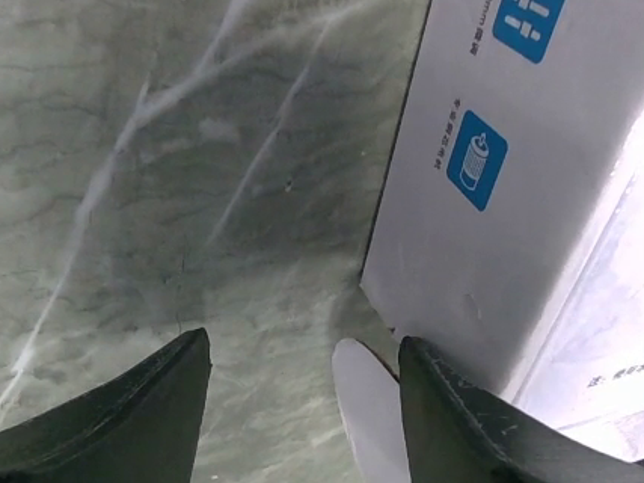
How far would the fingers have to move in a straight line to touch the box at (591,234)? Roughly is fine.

The box at (591,234) is located 75 millimeters from the end effector's fingertips.

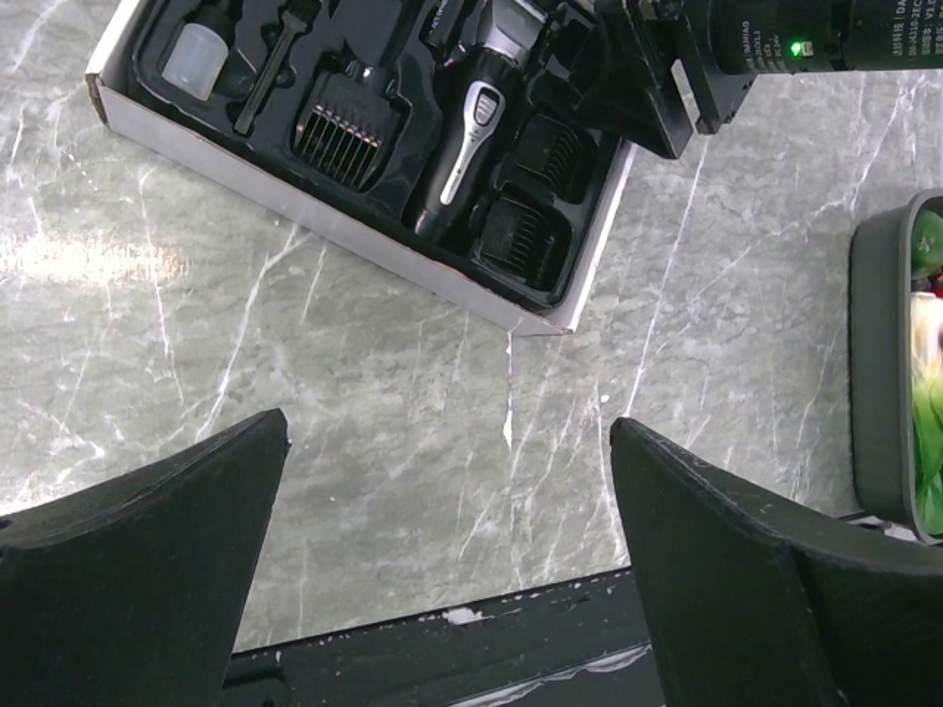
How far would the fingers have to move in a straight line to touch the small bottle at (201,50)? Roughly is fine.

The small bottle at (201,50) is located 230 millimeters from the end effector's fingertips.

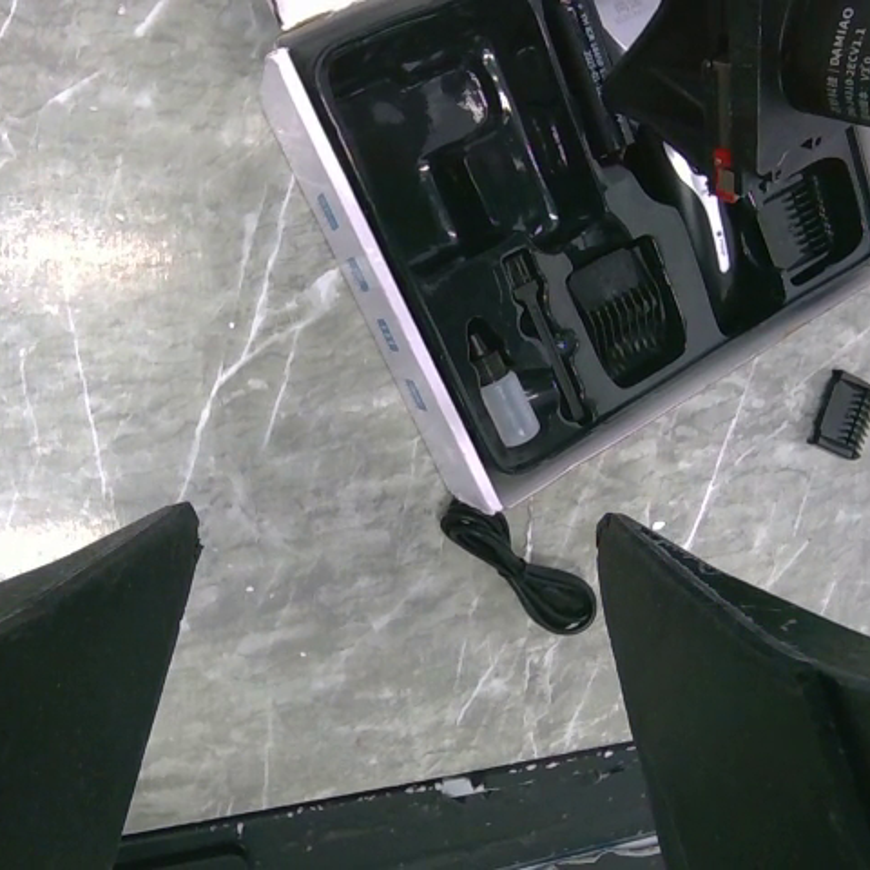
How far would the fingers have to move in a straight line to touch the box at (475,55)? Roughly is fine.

The box at (475,55) is located 261 millimeters from the end effector's fingertips.

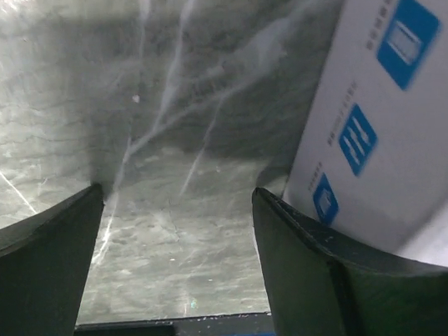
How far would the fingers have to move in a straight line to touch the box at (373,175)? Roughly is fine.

The box at (373,175) is located 84 millimeters from the end effector's fingertips.

